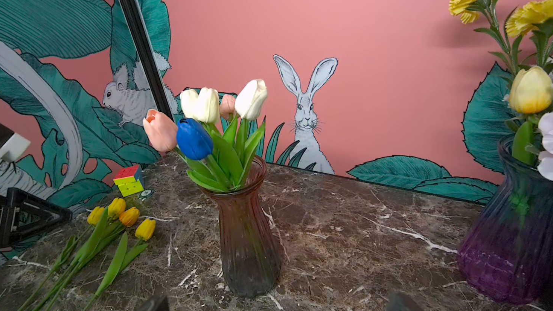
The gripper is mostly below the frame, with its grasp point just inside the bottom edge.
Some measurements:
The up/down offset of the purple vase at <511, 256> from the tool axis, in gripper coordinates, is 0.177 meters down.
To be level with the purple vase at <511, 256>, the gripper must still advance 0.194 meters.
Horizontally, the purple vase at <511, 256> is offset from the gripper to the right.
